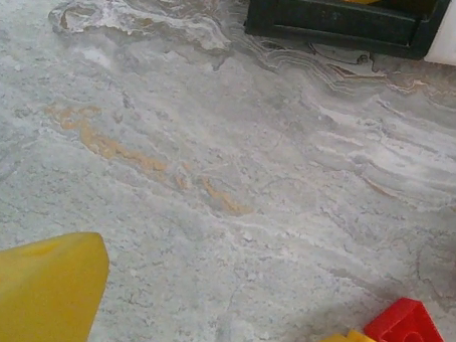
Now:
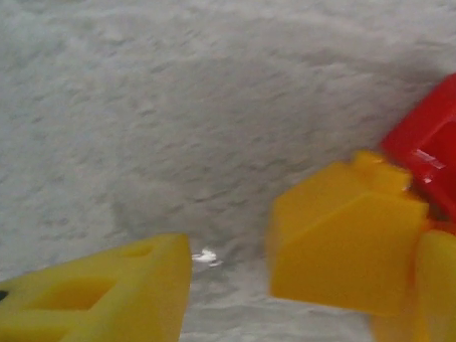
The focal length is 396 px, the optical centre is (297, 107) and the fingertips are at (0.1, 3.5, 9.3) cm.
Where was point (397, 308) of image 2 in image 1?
out of view
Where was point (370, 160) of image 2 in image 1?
[358, 335]
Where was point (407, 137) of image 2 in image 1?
[377, 329]
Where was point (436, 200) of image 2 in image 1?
out of view
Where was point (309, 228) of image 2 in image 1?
out of view
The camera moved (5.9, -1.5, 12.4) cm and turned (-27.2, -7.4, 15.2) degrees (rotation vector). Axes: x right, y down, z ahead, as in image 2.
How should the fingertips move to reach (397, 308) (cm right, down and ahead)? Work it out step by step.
Match in image 1: out of view, so can't triangulate
Estimated depth ~ 9.7 cm
Right of the camera = (x - centre x) * depth / focal length = (397 - 297) * 9.7 / 396 = 2.4 cm
Down from the camera = (y - centre y) * depth / focal length = (308 - 107) * 9.7 / 396 = 4.9 cm
From the fingertips = (right, down, depth) - fingertips = (2.4, 4.9, 9.7) - (0.1, 3.5, 9.3) = (2.3, 1.4, 0.4) cm
Between the fingers? maybe
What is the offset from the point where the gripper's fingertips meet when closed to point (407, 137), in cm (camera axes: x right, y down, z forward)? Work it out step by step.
Match in image 1: (377, 329)
Lens distortion: small
Without the rotation = (377, 329) rotated by (27.2, 7.4, -15.2) degrees = (447, 95)
Parallax in y = 95 - 137 = -42 px
Pixels from centre = 95 - 107 = -12 px
Depth = (focal length * move down - pixels from centre * move ahead) / parallax = (396 * (-1.5) - (-12) * 12.4) / (-42) = (-594 - (-148.8)) / (-42) = -445.2 / (-42) = 10.6 cm
Right of the camera = (x - centre x) * depth / focal length = (407 - 297) * 10.6 / 396 = 2.9 cm
Down from the camera = (y - centre y) * depth / focal length = (137 - 107) * 10.6 / 396 = 0.8 cm
From the fingertips = (right, down, depth) - fingertips = (2.9, 0.8, 10.6) - (0.1, 3.5, 9.3) = (2.8, -2.7, 1.3) cm
Between the fingers? no
